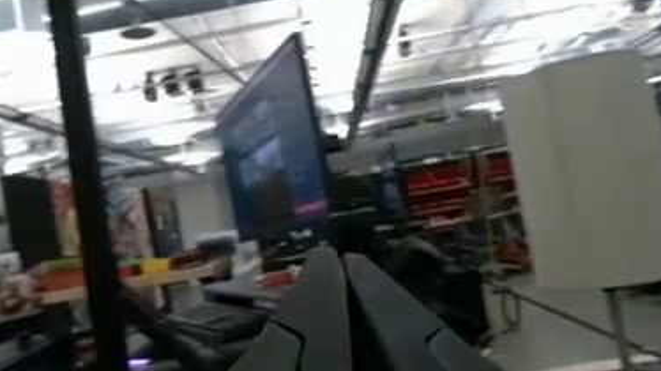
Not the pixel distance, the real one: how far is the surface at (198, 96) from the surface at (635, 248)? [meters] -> Roughly 4.19m
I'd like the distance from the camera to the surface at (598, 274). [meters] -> Roughly 0.63m
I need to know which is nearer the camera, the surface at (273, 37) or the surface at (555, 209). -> The surface at (555, 209)
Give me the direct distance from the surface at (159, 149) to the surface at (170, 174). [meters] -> Roughly 0.21m
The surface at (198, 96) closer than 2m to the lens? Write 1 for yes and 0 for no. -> 0
